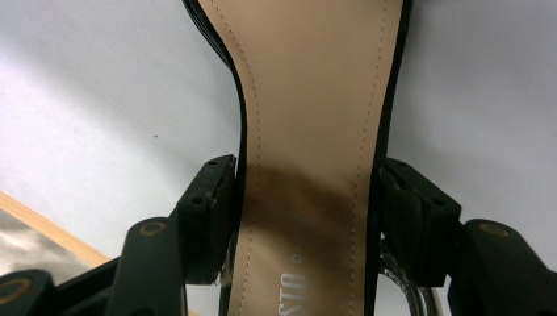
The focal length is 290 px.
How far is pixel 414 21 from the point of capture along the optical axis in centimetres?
11.0

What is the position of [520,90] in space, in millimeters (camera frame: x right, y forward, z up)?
(97, 113, 27)

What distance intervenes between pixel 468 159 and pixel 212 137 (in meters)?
0.114

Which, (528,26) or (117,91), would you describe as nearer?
(528,26)

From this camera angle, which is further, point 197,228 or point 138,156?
point 138,156

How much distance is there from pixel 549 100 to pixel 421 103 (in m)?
0.049

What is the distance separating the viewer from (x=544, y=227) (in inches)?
5.06

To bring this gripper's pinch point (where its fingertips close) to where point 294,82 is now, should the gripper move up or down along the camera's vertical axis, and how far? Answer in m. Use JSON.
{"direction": "up", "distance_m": 0.028}

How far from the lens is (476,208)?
13.0cm

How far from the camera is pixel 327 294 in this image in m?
0.079

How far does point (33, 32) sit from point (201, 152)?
9.2 centimetres

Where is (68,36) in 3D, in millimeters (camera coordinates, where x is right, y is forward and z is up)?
(-94, 127, 54)

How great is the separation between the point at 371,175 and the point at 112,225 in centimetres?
14.1

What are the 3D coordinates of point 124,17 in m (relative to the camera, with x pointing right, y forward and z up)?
(-0.066, 0.122, 0.060)

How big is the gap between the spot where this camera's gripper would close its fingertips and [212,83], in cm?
5.6

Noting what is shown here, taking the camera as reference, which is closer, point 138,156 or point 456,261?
point 456,261

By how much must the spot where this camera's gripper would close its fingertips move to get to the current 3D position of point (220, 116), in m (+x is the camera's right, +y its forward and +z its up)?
(-0.035, 0.017, 0.025)

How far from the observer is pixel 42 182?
0.150m

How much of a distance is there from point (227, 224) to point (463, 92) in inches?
4.19

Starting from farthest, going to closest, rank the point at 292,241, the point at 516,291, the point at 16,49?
the point at 16,49
the point at 292,241
the point at 516,291

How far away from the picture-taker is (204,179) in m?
0.081

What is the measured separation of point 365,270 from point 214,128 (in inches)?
3.43

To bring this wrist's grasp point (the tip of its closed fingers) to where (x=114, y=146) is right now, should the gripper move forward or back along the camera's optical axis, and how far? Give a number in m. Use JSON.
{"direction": "forward", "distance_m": 0.028}

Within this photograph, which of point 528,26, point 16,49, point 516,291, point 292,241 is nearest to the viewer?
point 516,291

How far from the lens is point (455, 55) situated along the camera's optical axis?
0.112m

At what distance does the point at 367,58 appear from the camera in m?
0.079

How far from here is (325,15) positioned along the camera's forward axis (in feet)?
0.261
